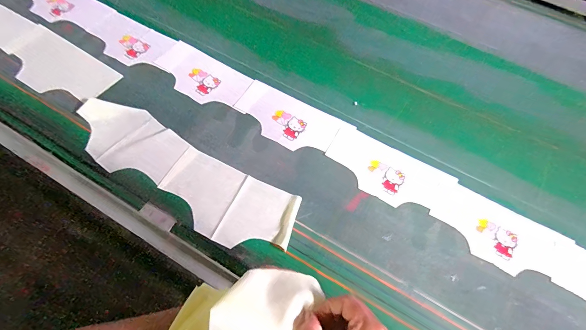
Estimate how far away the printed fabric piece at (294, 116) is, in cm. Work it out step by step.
Edge pixels: (233, 106), (355, 128)
Physical span ≈ 29.7 cm
Span in pixels = √((355 − 233)² + (128 − 106)²) = 124 px
Focal length ≈ 320 px
Distance = focal length × physical span ÷ span in pixels = 320 × 29.7 ÷ 124 = 76.6 cm
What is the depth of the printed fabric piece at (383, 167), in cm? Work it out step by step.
Edge pixels: (337, 132), (451, 187)
Physical span ≈ 28.0 cm
Span in pixels = √((451 − 337)² + (187 − 132)²) = 127 px
Distance = focal length × physical span ÷ span in pixels = 320 × 28.0 ÷ 127 = 70.6 cm
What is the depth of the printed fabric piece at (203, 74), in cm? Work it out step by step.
Edge pixels: (161, 56), (239, 99)
Physical span ≈ 22.5 cm
Span in pixels = √((239 − 161)² + (99 − 56)²) = 89 px
Distance = focal length × physical span ÷ span in pixels = 320 × 22.5 ÷ 89 = 80.9 cm
